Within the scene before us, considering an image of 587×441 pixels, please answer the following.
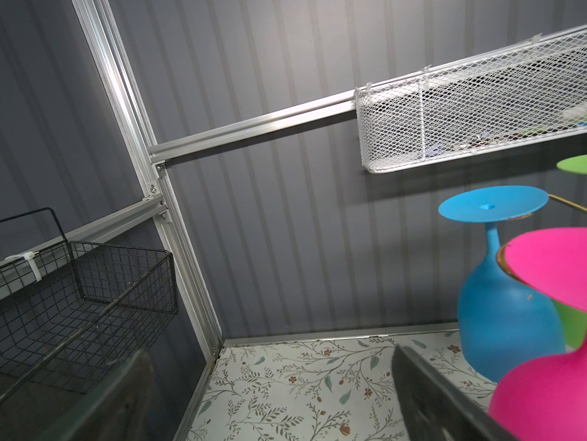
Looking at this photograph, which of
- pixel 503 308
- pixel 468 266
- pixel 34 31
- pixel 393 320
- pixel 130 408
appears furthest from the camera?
pixel 393 320

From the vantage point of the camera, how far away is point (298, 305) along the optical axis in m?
0.608

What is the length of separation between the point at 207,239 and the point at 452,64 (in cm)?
55.5

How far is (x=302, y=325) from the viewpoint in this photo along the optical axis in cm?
62.7

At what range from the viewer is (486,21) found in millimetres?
404

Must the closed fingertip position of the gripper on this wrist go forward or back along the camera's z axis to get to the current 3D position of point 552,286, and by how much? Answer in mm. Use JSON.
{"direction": "forward", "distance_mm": 30}

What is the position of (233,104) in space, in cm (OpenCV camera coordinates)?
(-11.9, -21.0, 47.2)

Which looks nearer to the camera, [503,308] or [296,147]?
[503,308]

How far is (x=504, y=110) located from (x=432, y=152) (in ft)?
0.383

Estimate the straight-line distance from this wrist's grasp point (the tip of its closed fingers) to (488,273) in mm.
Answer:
258

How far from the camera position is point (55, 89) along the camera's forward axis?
0.344 metres

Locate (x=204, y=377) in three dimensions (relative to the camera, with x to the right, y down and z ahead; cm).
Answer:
(-21.5, 35.0, 57.3)

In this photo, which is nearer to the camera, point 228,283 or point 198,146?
point 198,146

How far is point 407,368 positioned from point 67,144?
1.616ft

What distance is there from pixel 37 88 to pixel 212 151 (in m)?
0.270

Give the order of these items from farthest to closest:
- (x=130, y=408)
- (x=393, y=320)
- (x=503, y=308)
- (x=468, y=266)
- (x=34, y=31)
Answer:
(x=393, y=320)
(x=468, y=266)
(x=34, y=31)
(x=503, y=308)
(x=130, y=408)

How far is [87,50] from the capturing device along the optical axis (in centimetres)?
41.1

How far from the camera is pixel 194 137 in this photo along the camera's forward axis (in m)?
0.476

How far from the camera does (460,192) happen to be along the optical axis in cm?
48.8

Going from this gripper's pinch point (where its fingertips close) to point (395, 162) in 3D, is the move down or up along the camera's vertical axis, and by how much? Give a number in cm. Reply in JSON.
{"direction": "up", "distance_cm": 12.7}

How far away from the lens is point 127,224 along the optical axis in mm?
418

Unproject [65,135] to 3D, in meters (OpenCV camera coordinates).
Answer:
(-0.352, -0.122, 0.350)

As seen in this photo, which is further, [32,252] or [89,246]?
[89,246]

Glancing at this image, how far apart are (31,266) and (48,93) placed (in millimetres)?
245

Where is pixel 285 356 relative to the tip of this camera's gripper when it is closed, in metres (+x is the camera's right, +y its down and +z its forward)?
(-0.012, 0.233, 0.458)

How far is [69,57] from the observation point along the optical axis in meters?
0.374

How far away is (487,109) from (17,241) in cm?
63.4
